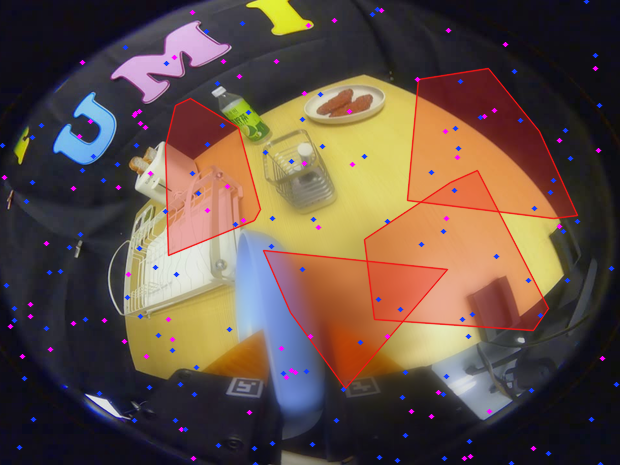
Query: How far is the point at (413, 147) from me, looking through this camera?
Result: 12.0 inches
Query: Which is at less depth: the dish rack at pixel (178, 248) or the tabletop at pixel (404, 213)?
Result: The tabletop
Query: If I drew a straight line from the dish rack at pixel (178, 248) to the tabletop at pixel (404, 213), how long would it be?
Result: 18.9 inches
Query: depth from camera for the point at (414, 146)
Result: 12.0 inches
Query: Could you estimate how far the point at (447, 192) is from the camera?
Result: 9.9 inches
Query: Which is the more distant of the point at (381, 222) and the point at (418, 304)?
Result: The point at (381, 222)
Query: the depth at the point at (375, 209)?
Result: 11.3 inches
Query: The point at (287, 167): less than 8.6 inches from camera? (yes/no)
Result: No
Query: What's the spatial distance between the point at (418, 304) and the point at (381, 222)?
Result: 5.2 inches
